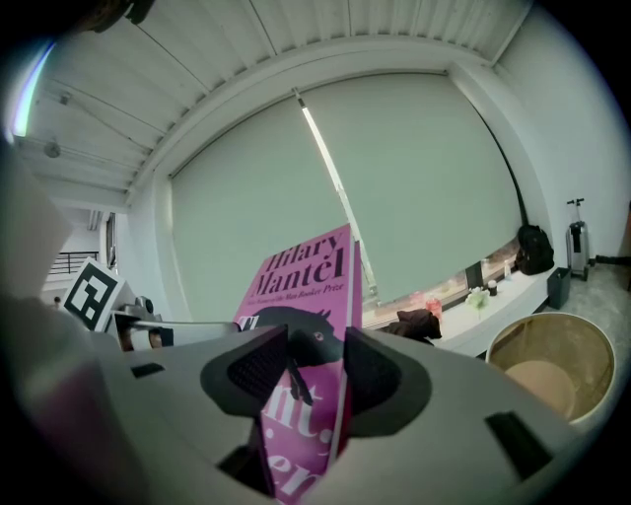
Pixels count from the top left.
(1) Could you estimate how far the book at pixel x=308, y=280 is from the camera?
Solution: approximately 5.4 in
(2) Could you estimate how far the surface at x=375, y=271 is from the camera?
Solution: approximately 33.9 in
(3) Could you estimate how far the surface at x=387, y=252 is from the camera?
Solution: approximately 33.5 in
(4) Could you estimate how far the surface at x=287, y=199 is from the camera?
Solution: approximately 38.3 in
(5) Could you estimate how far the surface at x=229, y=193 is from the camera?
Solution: approximately 41.9 in
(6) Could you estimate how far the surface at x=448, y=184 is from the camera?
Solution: approximately 30.7 in
